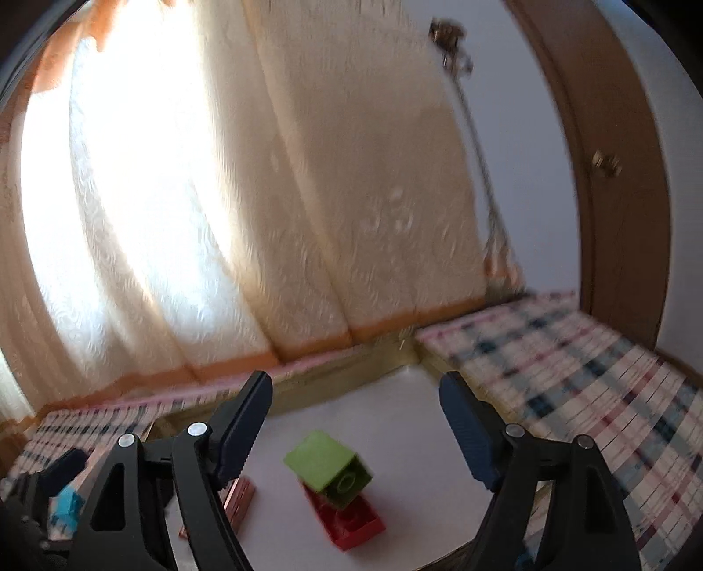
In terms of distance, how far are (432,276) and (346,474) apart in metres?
0.275

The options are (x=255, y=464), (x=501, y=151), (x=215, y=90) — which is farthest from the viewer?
(x=501, y=151)

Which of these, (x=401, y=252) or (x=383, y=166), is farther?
(x=401, y=252)

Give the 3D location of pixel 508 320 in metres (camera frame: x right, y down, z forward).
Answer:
(0.202, 0.024, 0.313)

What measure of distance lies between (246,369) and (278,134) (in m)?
0.307

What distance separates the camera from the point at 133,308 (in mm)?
288

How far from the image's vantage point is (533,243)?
0.409 metres

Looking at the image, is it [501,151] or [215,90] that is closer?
[215,90]

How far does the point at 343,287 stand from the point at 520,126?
0.431m

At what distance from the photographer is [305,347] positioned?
13.95 inches

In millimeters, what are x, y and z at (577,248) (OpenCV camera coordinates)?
(497, -121, 439)

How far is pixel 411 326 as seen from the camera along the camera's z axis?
1.199 feet

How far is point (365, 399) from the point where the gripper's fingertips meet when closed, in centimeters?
13.4

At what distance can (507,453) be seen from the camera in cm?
6.3

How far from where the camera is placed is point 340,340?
357mm

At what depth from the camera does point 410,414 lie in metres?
0.215

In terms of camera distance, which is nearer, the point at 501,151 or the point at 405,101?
the point at 405,101

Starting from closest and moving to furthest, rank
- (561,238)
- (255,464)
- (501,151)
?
(255,464) < (501,151) < (561,238)

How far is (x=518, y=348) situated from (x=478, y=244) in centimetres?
15.2

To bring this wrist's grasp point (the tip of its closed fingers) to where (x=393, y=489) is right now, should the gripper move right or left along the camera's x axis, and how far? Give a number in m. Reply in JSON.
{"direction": "right", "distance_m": 0.026}

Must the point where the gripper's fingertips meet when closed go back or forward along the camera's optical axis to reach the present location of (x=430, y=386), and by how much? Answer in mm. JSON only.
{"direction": "forward", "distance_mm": 108}

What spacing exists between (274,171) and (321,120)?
0.256 feet

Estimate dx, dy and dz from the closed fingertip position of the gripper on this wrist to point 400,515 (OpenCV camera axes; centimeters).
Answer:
(2.8, 9.9, 0.1)

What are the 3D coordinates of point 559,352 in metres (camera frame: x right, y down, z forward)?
(0.222, 0.054, 0.226)

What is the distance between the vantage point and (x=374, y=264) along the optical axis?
1.053ft

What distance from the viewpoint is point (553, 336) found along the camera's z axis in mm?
253

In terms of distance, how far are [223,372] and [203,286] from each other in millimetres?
134
